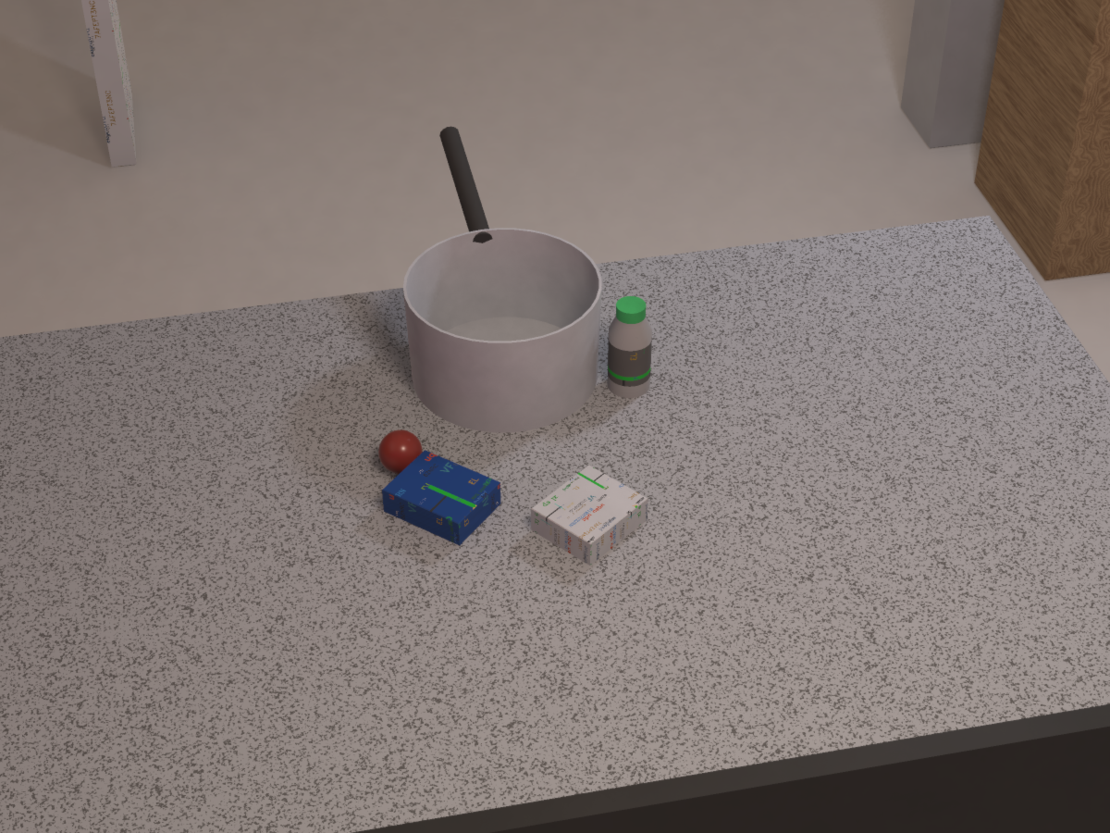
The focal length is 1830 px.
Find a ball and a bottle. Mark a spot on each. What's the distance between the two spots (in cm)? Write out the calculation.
Ball: pixel (399, 450), depth ≈ 176.2 cm
Bottle: pixel (629, 349), depth ≈ 184.1 cm
Gap across the image ≈ 24.6 cm
Depth gap = 184.1 − 176.2 = 7.9 cm
Distance = √(gap across the image² + depth gap²) = √(24.6² + 7.9²) = 25.8 cm
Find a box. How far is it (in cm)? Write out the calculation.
Pixel: (589, 515)
Edges: (553, 542), (625, 485)
Size in pixels = √((625 − 553)² + (542 − 485)²) = 92 px
Real size ≈ 8.9 cm
Distance = focal length × real size / size in pixels = 1830 × 8.9 / 92 = 177.0 cm
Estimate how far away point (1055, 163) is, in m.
3.020
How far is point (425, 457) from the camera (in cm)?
176.4
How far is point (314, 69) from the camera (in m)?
3.705
